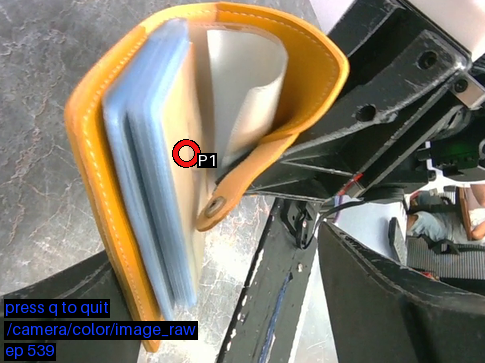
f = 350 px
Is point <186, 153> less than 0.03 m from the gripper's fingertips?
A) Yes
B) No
B
